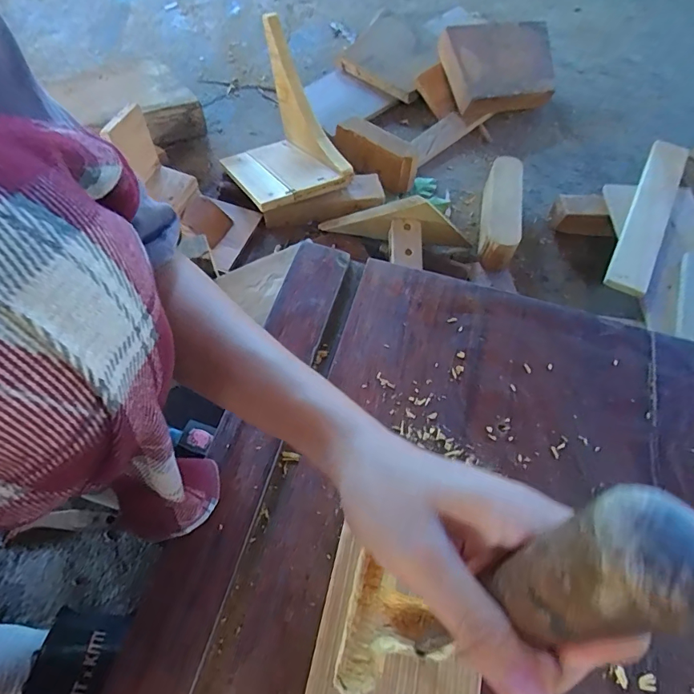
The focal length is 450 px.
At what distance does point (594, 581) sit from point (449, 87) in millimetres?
919

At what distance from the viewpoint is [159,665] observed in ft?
0.988

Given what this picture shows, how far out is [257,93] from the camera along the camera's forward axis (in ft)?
2.910

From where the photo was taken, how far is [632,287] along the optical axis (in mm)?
605

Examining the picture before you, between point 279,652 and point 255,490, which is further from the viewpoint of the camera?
point 255,490

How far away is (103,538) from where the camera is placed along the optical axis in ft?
1.616

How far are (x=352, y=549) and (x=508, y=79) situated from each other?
890 millimetres

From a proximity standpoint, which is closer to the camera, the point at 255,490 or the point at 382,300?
the point at 255,490

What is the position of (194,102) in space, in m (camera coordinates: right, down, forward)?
(-0.260, -0.415, 0.758)

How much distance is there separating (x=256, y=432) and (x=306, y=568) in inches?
4.38

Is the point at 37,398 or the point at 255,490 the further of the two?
the point at 255,490

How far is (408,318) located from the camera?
43.1cm

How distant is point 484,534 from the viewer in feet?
0.546

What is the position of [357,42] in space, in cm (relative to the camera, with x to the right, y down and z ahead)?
(2.4, -67.4, 98.9)

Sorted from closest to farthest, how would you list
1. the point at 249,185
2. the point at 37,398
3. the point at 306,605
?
the point at 37,398
the point at 306,605
the point at 249,185

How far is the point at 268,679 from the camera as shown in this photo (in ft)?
0.956

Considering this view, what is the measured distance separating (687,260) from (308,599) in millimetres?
672

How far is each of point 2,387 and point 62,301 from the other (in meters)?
0.024

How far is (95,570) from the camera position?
47.8 cm

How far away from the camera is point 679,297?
2.013 ft

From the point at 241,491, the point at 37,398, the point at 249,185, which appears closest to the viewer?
the point at 37,398

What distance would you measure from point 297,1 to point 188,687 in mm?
1325

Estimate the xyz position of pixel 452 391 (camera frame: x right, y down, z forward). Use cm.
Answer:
(9.4, 4.0, 39.6)
